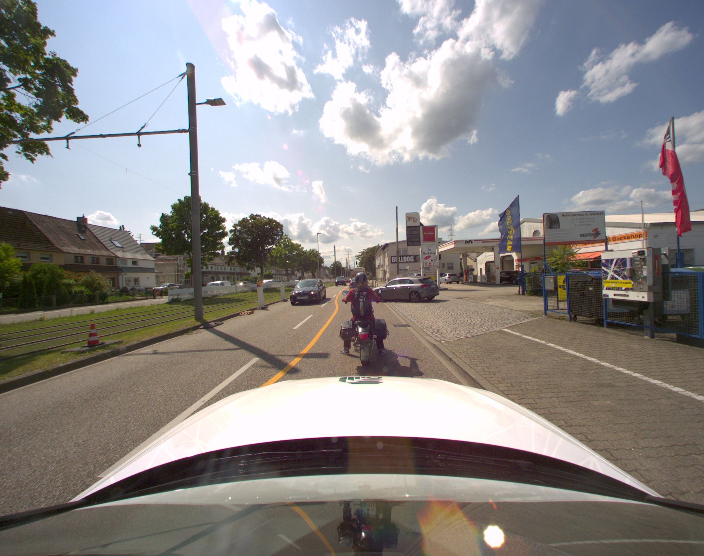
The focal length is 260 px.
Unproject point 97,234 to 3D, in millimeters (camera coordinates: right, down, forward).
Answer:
(-36645, -5903, 37242)

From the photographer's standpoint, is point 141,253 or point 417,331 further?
point 141,253

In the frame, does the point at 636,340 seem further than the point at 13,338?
No

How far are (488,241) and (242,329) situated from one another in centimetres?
2719

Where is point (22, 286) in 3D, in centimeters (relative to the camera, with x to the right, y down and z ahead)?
(-2365, 72, 1863)

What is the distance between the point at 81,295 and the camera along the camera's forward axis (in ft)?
74.2

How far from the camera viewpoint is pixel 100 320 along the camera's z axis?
1248cm

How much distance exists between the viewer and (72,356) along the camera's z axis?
557 centimetres

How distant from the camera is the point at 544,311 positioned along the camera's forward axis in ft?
30.7

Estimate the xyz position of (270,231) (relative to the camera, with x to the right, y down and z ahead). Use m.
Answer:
(-13.06, -6.71, 39.62)

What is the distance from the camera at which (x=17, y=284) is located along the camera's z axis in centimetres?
2152

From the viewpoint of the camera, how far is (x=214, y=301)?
73.0 ft

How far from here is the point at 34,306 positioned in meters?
19.0

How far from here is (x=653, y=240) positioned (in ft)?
66.7

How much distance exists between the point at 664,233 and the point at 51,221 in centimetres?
6246

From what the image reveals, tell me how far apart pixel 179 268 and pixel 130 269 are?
35.7 ft

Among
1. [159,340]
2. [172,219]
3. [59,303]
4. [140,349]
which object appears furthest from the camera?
[172,219]

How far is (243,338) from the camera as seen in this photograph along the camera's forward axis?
22.9 ft

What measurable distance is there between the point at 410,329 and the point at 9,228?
4265 cm

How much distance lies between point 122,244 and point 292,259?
1113 inches

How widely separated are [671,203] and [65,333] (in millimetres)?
20500

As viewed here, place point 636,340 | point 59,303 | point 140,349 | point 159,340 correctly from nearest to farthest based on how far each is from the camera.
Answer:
point 636,340, point 140,349, point 159,340, point 59,303

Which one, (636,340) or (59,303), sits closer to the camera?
(636,340)
